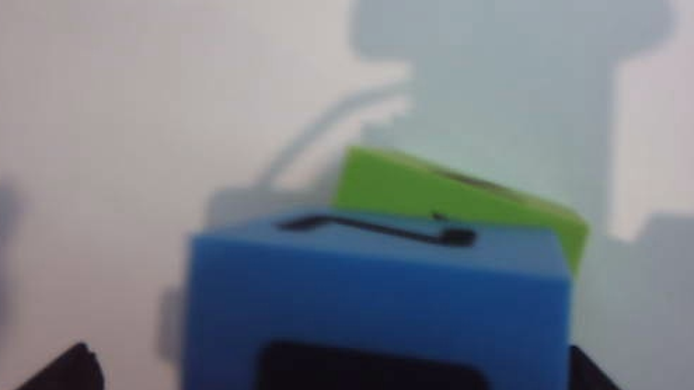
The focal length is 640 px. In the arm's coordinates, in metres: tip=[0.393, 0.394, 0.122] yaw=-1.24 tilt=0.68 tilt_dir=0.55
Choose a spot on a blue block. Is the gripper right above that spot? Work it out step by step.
Blue block: at (370, 350)
Where the gripper would land: (331, 369)
Error right in the picture ≈ 0.010 m
Error up in the picture ≈ 0.006 m
Picture right, in the arm's axes = (cos(yaw), sin(yaw)) = (cos(-1.24), sin(-1.24)) = (0.325, -0.946)
Picture up, in the arm's axes = (-sin(yaw), cos(yaw)) = (0.946, 0.325)
Move = error right × picture right + error up × picture up = 0.010 × (0.325, -0.946) + 0.006 × (0.946, 0.325) = (0.009, -0.008) m
Target = tip + move = (0.393, 0.394) + (0.009, -0.008) = (0.402, 0.386) m
Distance to move = √(0.009² + (-0.008)²) = 0.012 m
Lined up (within 0.02 m)? 0.012 < 0.02, so yes
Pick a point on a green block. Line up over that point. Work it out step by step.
Green block: at (467, 199)
Where the gripper would land: (331, 369)
Error right in the picture ≈ 0.017 m
Error up in the picture ≈ 0.026 m
Picture right, in the arm's axes = (cos(yaw), sin(yaw)) = (cos(-1.24), sin(-1.24)) = (0.325, -0.946)
Picture up, in the arm's axes = (-sin(yaw), cos(yaw)) = (0.946, 0.325)
Move = error right × picture right + error up × picture up = 0.017 × (0.325, -0.946) + 0.026 × (0.946, 0.325) = (0.030, -0.008) m
Target = tip + move = (0.393, 0.394) + (0.030, -0.008) = (0.423, 0.386) m
Distance to move = √(0.030² + (-0.008)²) = 0.031 m
Already lined up (within 0.02 m)? 0.031 ≥ 0.02, so no
